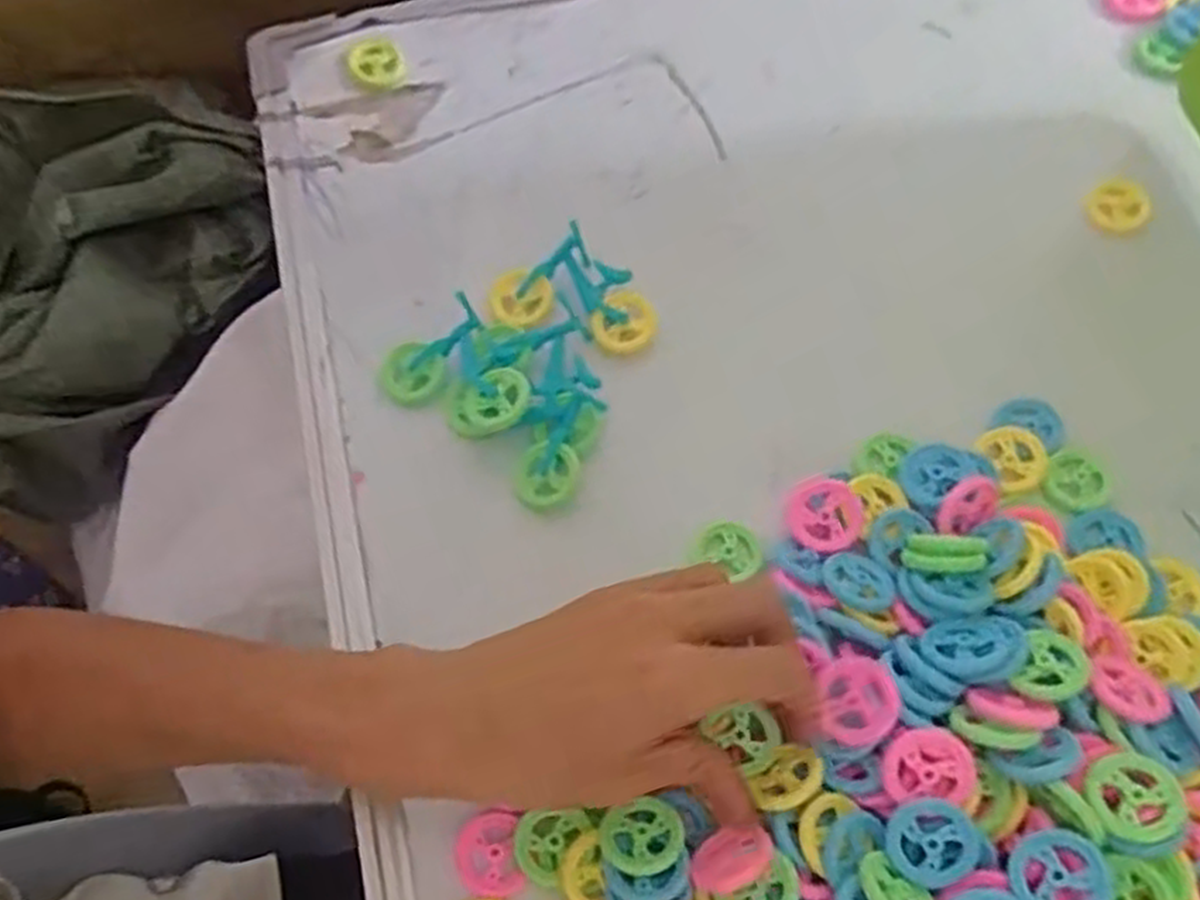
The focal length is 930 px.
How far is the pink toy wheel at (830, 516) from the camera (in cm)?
38.1
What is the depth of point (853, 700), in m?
0.32
